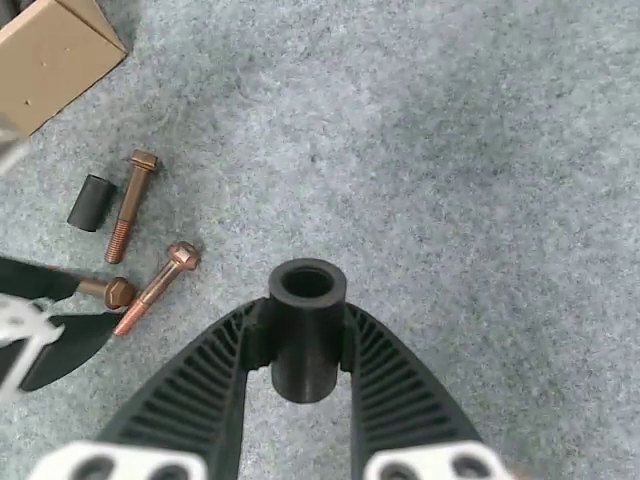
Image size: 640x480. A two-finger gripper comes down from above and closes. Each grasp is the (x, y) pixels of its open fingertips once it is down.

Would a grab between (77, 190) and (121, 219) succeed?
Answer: Yes

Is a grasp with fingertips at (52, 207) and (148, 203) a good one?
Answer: No

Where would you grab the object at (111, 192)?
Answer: [[80, 251], [117, 158]]

